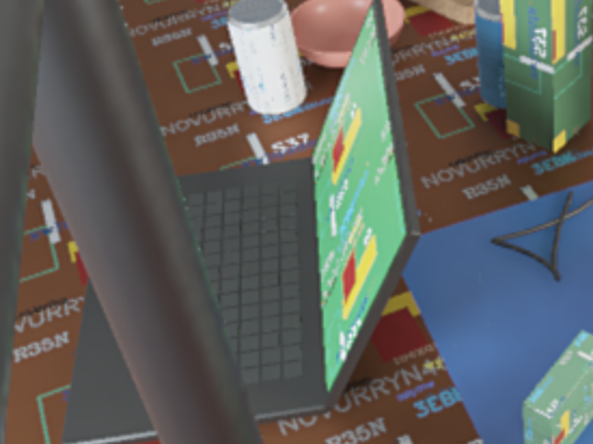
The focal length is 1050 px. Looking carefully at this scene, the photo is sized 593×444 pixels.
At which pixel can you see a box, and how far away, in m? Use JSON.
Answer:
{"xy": [566, 399], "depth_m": 0.775}

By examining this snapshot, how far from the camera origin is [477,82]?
1203 millimetres

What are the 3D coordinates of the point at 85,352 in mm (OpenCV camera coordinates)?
(-188, 118, 987)

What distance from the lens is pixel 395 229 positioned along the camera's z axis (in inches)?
31.21

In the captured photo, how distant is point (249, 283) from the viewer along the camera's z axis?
1.012 meters

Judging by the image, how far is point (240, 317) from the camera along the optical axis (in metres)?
0.982

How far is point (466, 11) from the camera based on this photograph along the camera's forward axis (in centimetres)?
128.5

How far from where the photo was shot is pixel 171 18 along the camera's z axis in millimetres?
1417

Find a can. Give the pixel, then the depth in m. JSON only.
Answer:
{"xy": [266, 54], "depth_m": 1.164}

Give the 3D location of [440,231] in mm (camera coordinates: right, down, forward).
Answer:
(142, 9, 1034)

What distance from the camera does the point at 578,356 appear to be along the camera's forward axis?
80.1 cm

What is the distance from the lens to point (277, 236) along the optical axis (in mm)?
1053
